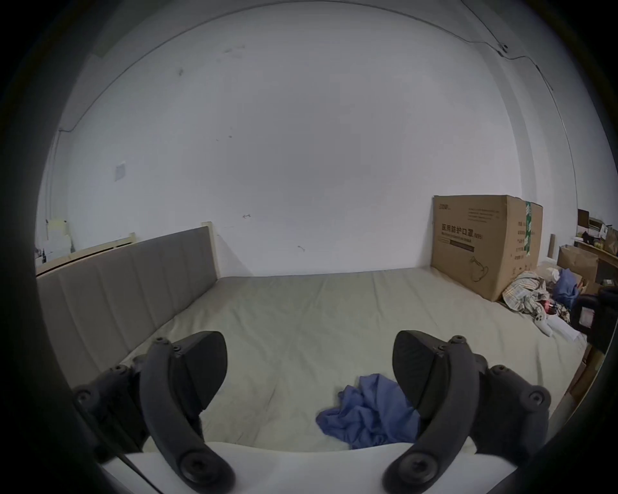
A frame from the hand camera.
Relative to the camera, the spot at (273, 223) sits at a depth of 109.9 cm.
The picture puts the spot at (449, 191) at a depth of 101.6 cm.
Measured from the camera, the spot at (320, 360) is 44.5 cm away.
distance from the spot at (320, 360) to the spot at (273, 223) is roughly 83.9 cm
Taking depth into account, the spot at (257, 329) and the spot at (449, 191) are 144.0 cm apart.
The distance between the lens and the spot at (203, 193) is 105.8 cm.
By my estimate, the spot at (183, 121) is 93.3 cm from the camera.
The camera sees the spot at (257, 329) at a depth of 59.2 cm.
